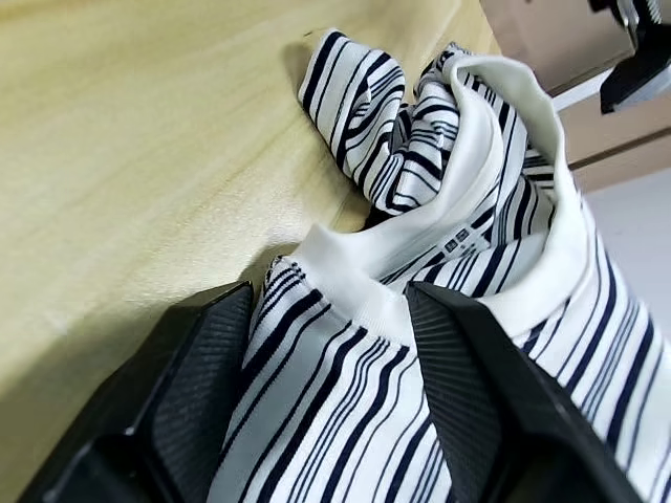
Please tell me whether the collar at pixel [418, 252] or pixel [424, 318] is farther from the camera.
(A) the collar at pixel [418, 252] (B) pixel [424, 318]
(A) the collar at pixel [418, 252]
Is distance camera to pixel [18, 479] smaller than 3 cm?
(A) No (B) Yes
(A) No
depth of pixel [334, 301]
(A) 7.1 cm (B) 27.3 cm (C) 11.1 cm (D) 17.4 cm
(C) 11.1 cm
How far off is pixel [500, 171] from whoever took this picture?
(A) 14.4 cm (B) 28.2 cm (C) 55.4 cm (D) 108.8 cm
(A) 14.4 cm
